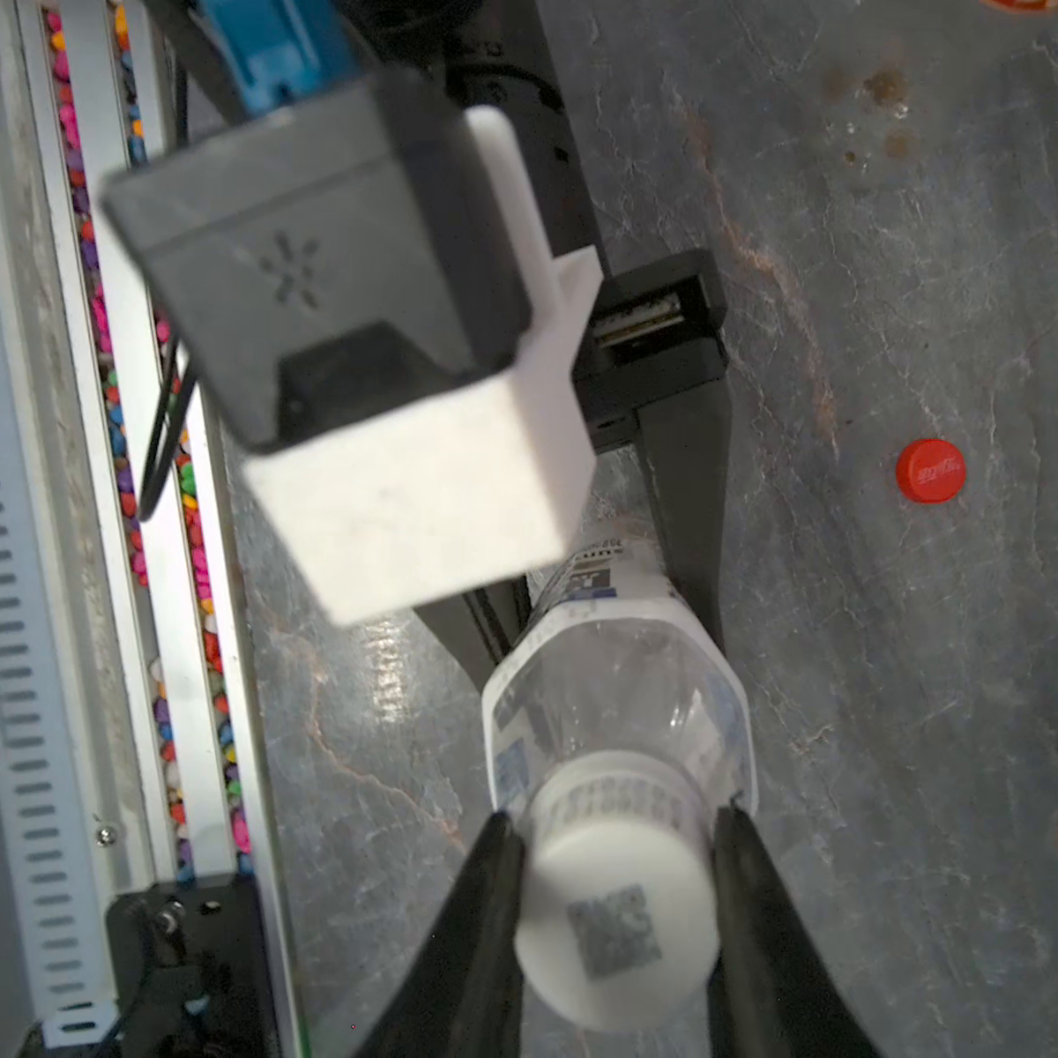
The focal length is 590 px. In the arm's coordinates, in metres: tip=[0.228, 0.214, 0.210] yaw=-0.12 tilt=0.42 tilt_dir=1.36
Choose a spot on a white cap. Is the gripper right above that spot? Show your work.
White cap: pixel (613, 924)
Going straight down, the gripper lands at: (611, 852)
Gap right in the image: about -0.001 m
Gap up in the image: about -0.001 m
Image right, in the arm's axes = (cos(yaw), sin(yaw)) = (cos(-0.12), sin(-0.12)) = (0.993, -0.120)
Image up, in the arm's axes = (-sin(yaw), cos(yaw)) = (0.120, 0.993)
Move = gap right * image right + gap up * image up = -0.001 * (0.993, -0.120) + (-0.001) * (0.120, 0.993) = (-0.001, -0.001) m
Target = tip + move = (0.228, 0.214) + (-0.001, -0.001) = (0.227, 0.213) m
Distance to move = sqrt((-0.001)^2 + (-0.001)^2) = 0.001 m
Lined up (within 0.02 m)? 0.001 < 0.02, so yes
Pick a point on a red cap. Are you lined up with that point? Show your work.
Red cap: pixel (930, 470)
Going straight down, the gripper lands at: (611, 852)
Gap right in the image: about 0.159 m
Gap up in the image: about 0.062 m
Image right, in the arm's axes = (cos(yaw), sin(yaw)) = (cos(-0.12), sin(-0.12)) = (0.993, -0.120)
Image up, in the arm's axes = (-sin(yaw), cos(yaw)) = (0.120, 0.993)
Move = gap right * image right + gap up * image up = 0.159 * (0.993, -0.120) + 0.062 * (0.120, 0.993) = (0.165, 0.042) m
Target = tip + move = (0.228, 0.214) + (0.165, 0.042) = (0.393, 0.256) m
Distance to move = sqrt(0.165^2 + 0.042^2) = 0.170 m
Lined up (within 0.02 m)? 0.170 >= 0.02, so no
